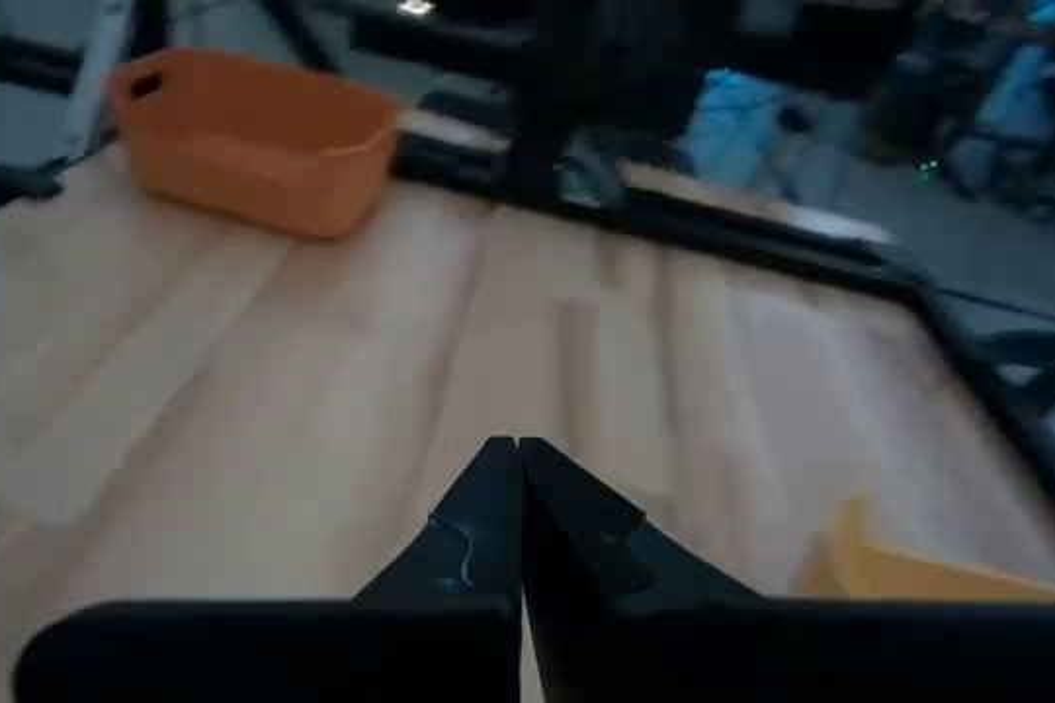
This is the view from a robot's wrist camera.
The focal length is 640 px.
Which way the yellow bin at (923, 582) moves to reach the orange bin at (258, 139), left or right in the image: left.
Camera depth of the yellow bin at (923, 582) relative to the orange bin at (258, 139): closer.
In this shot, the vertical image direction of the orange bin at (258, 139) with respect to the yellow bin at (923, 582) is up.
